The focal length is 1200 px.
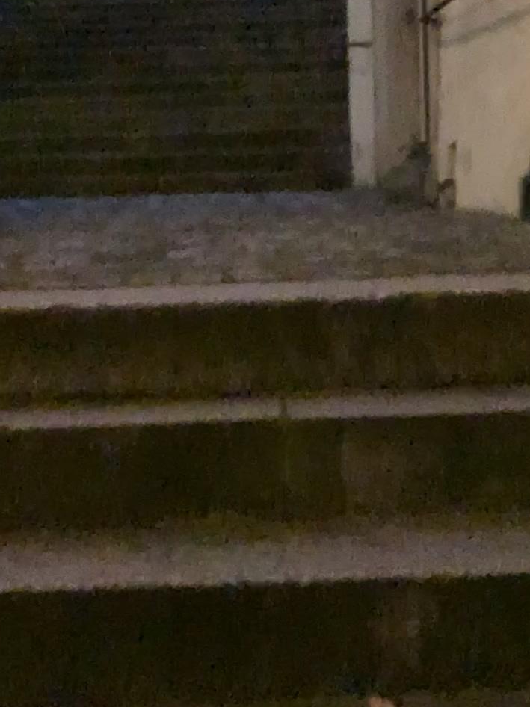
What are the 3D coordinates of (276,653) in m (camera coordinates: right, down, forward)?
(0.01, 0.38, 1.50)

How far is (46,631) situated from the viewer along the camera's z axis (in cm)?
150

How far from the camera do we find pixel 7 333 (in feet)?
6.96

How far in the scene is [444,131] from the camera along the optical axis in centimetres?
494

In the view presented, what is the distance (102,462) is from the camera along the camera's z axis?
180 cm

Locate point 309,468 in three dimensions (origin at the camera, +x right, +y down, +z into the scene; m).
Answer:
(0.07, 0.17, 1.79)

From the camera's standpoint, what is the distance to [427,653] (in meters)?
1.49

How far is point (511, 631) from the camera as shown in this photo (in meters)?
1.50

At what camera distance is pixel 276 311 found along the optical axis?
2.12m

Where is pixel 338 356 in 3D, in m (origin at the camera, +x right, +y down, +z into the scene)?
(0.13, 0.01, 2.08)

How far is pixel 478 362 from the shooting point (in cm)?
207

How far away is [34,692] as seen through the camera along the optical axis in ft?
4.94
